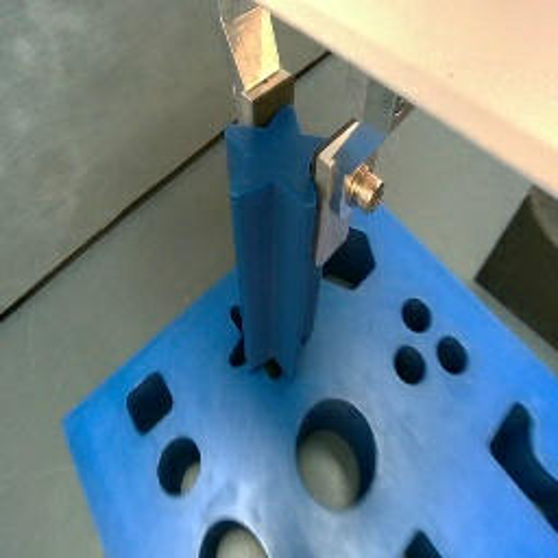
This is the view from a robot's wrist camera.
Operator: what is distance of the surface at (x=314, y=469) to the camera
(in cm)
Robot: Depth: 22 centimeters.
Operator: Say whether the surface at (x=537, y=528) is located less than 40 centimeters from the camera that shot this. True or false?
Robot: true
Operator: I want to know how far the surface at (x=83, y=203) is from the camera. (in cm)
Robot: The surface at (x=83, y=203) sits about 29 centimeters away.
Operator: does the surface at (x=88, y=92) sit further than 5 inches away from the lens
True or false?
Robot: true
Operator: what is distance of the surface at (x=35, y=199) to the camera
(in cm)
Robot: 28 centimeters or so.
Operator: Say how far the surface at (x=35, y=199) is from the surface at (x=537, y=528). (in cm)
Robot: Close to 37 centimeters.
